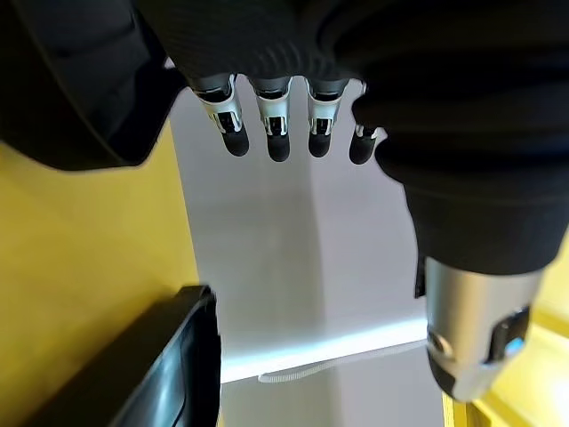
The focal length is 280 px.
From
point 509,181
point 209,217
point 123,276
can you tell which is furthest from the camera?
point 209,217

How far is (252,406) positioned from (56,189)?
0.827m

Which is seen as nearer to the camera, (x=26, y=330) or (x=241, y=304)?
(x=26, y=330)

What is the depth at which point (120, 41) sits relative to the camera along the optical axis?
135mm

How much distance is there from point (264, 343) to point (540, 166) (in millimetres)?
791

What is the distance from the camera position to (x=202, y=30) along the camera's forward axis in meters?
0.068

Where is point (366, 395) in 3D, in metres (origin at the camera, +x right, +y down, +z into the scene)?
(0.217, 0.476, 0.802)

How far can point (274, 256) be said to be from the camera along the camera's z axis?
0.731 metres

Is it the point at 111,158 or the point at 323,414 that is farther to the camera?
the point at 323,414

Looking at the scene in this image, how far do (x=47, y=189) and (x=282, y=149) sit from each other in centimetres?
13.5

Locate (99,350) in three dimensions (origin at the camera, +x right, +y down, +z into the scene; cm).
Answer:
(-9.1, 5.7, 13.3)

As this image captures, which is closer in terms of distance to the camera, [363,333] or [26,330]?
[26,330]

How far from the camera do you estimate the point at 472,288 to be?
69mm

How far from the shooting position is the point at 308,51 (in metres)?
0.066

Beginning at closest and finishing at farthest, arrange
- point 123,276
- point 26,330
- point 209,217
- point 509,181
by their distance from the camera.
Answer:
point 509,181, point 26,330, point 123,276, point 209,217

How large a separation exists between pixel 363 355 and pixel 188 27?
0.854m

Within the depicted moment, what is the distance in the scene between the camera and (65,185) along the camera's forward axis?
127mm

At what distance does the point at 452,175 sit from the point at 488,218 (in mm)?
12

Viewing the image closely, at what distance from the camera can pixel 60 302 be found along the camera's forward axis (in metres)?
0.118

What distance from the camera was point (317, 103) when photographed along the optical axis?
0.508 feet

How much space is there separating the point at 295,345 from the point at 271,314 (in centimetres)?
11.4

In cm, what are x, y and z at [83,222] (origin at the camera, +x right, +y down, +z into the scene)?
(-10.1, -0.3, 13.6)

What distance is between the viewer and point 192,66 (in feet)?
0.270
